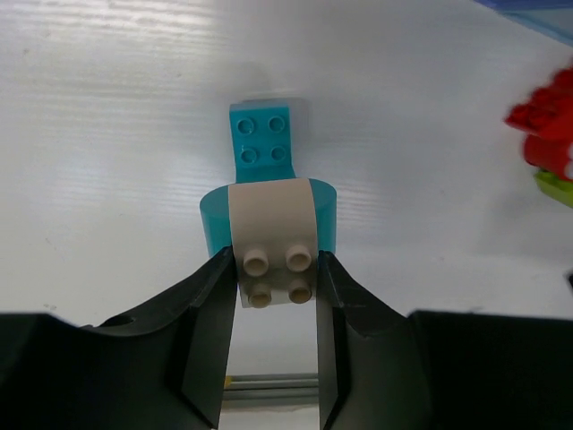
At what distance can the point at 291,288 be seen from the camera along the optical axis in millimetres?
143

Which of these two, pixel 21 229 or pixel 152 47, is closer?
pixel 152 47

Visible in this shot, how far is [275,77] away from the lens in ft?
0.681

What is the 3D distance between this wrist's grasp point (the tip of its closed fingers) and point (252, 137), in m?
0.078

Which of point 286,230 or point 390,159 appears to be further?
point 390,159

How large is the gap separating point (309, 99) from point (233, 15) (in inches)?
2.47

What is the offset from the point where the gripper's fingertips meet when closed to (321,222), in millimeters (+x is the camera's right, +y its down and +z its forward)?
(21, -15, 1)

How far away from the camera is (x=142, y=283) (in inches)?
10.44

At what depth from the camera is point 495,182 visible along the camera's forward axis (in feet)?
0.856

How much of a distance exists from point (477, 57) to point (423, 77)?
3.5 cm

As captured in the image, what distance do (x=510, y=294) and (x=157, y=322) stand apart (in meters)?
0.344

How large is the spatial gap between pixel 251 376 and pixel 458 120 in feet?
0.915

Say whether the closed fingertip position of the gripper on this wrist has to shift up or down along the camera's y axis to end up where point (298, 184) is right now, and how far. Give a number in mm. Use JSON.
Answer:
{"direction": "up", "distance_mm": 30}

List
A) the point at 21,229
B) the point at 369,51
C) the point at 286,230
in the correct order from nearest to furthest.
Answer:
1. the point at 286,230
2. the point at 369,51
3. the point at 21,229

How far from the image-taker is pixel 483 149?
247 mm

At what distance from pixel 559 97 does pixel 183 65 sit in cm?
22.8

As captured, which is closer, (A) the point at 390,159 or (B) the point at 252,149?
(B) the point at 252,149

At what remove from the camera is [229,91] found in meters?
0.208

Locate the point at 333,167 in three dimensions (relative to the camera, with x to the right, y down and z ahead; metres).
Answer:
(0.032, -0.035, 0.239)

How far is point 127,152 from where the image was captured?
0.713ft

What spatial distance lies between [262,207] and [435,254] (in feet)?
0.666

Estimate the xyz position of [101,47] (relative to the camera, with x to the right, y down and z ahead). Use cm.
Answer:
(-10.0, -9.3, 18.9)

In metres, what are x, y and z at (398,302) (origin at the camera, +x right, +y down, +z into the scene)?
(0.098, 0.074, 0.308)

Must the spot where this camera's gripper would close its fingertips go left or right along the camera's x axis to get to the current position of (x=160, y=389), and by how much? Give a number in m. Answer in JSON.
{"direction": "left", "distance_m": 0.017}

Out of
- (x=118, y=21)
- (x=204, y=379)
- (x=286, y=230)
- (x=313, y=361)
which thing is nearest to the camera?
(x=204, y=379)

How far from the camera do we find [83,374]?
0.148 feet

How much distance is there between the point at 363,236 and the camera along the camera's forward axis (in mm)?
270
